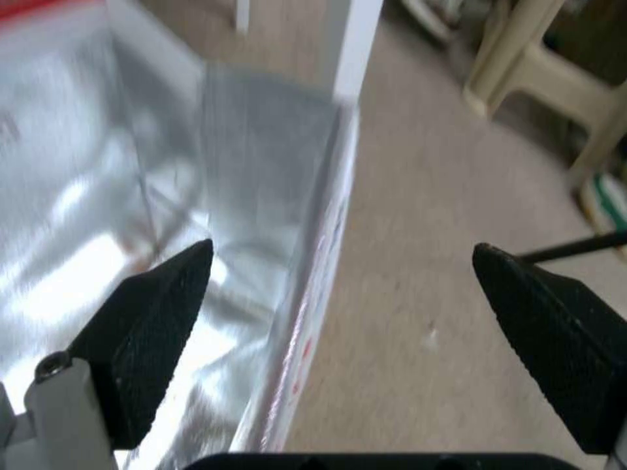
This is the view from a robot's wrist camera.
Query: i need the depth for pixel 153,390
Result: 7.9 cm
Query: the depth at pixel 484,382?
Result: 42.2 cm
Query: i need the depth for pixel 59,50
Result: 21.4 cm
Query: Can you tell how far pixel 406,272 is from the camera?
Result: 48.1 cm
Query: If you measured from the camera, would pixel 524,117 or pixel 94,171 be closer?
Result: Pixel 94,171
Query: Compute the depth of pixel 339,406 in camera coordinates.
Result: 37.3 cm
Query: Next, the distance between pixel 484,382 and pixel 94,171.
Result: 48.8 cm
